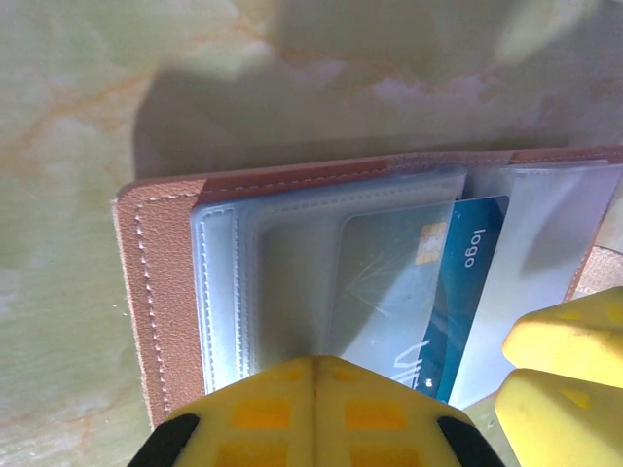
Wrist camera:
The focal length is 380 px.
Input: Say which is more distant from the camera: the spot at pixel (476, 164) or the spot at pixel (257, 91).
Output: spot at pixel (476, 164)
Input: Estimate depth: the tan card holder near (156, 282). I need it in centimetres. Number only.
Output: 7.4
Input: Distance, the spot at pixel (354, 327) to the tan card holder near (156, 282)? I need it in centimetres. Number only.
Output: 4.9
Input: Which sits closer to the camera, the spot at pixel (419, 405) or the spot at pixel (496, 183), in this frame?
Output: spot at pixel (419, 405)
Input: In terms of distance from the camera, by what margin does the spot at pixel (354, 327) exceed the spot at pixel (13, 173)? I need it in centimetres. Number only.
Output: 3.7
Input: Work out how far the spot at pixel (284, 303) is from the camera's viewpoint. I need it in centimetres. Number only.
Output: 8.3
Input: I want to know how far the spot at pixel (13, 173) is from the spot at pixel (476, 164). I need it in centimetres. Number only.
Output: 10.3
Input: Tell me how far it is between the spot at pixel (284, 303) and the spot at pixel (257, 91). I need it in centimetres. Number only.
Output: 4.4
